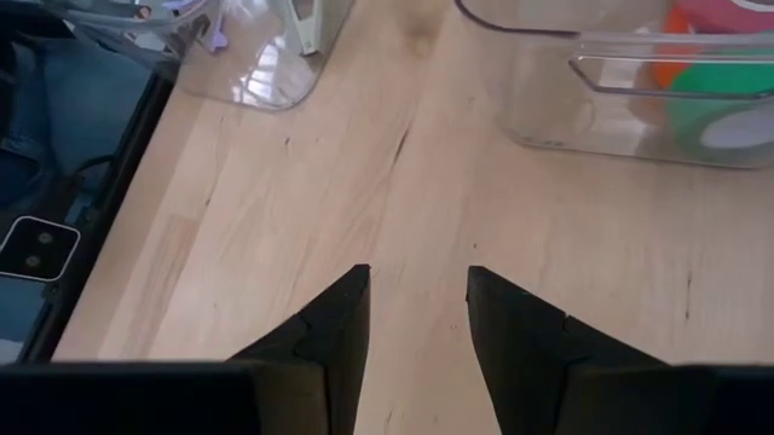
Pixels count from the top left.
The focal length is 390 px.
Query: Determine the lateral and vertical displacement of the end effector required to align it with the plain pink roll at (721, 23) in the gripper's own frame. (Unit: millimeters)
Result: Shift 136 mm to the right and 75 mm up.
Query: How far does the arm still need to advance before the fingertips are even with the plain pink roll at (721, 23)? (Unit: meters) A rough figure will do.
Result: Approximately 0.09 m.
